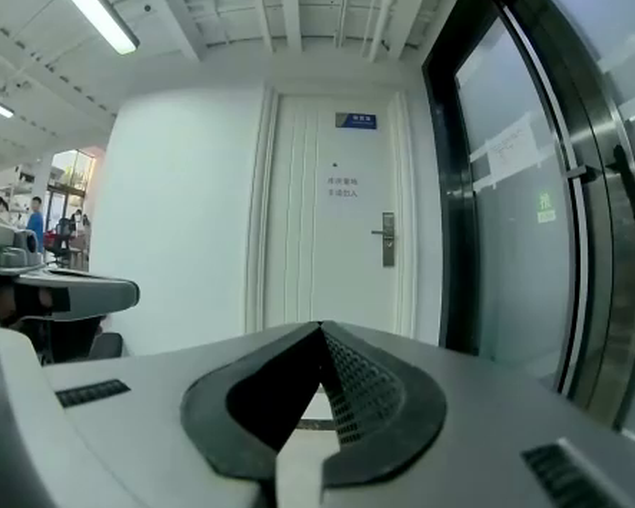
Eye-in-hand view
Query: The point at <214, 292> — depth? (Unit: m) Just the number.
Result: 1.274
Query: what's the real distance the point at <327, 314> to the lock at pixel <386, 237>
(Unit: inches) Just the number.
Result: 23.3
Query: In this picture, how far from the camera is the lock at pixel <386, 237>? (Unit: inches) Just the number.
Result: 51.0
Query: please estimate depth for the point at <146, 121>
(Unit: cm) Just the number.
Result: 123.3
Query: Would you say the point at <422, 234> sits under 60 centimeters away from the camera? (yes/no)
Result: No
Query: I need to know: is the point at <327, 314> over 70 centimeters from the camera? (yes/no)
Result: Yes
